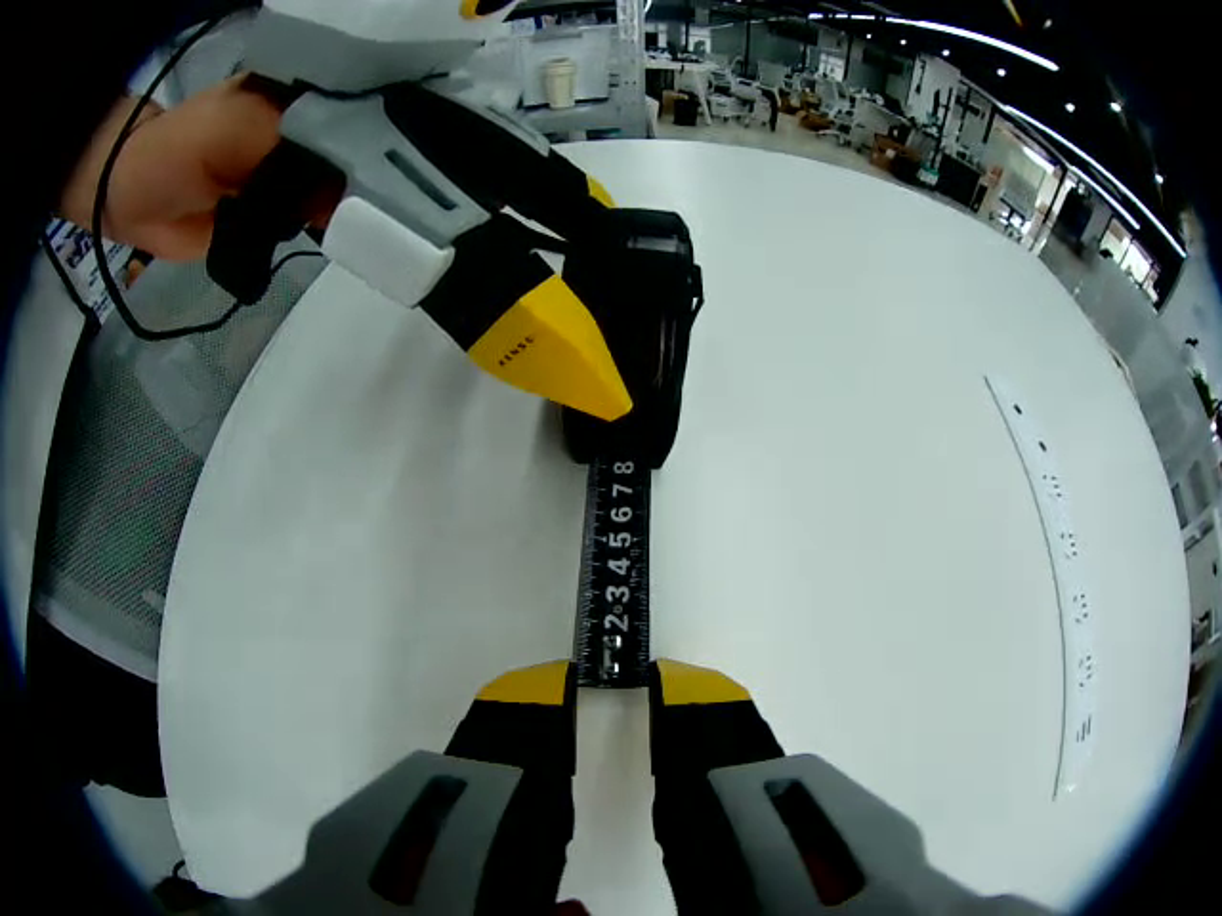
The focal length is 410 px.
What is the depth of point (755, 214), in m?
0.288
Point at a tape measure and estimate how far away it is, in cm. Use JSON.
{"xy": [613, 586], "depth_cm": 12.7}
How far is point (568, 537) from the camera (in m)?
0.155
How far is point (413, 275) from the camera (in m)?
0.074
